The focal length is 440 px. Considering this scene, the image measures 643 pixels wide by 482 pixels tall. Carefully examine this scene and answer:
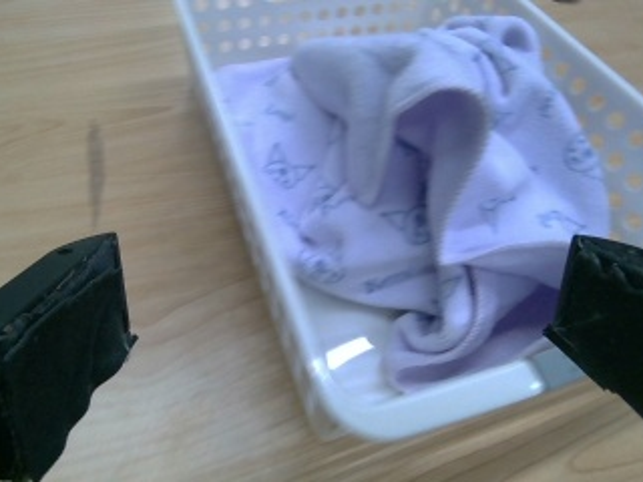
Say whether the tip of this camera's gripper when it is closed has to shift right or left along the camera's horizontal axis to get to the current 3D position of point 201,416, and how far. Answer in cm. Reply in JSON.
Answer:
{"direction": "left", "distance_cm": 5.6}

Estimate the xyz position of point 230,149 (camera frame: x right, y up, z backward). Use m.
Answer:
(-0.038, 0.038, -0.179)

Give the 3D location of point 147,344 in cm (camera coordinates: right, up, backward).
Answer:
(-8.4, -5.0, -20.5)

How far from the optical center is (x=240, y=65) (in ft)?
1.041

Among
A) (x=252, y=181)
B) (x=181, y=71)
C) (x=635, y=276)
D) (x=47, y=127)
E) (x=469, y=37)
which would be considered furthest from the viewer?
(x=181, y=71)

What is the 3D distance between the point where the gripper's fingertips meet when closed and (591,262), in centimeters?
5.7

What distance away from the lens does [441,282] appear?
20.6 centimetres

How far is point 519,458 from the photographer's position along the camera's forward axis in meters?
0.200

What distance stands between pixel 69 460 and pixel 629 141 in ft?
1.020

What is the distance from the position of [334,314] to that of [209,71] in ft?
0.440

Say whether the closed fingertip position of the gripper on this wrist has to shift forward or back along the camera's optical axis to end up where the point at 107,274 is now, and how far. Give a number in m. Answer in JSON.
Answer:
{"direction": "back", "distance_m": 0.035}

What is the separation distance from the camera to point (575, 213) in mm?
245

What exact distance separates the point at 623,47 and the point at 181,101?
42.3 cm

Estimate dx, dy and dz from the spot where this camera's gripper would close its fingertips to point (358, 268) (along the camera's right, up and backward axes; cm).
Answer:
(1.5, -0.6, -9.9)

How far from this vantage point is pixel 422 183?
22.5cm

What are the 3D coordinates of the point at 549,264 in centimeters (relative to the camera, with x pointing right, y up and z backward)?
(9.4, -1.0, -18.6)

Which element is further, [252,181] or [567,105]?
[567,105]

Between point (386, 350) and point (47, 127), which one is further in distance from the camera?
point (47, 127)

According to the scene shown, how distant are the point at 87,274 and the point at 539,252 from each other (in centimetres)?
16.7

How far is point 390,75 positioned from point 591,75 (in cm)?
12.0

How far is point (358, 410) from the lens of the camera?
0.455ft

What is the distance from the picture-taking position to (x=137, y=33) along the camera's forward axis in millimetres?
347

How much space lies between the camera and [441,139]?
0.206 m

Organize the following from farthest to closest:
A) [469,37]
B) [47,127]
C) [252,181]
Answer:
1. [47,127]
2. [469,37]
3. [252,181]

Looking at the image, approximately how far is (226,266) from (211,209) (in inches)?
1.58

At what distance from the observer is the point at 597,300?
0.081 m

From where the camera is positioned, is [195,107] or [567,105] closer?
[567,105]
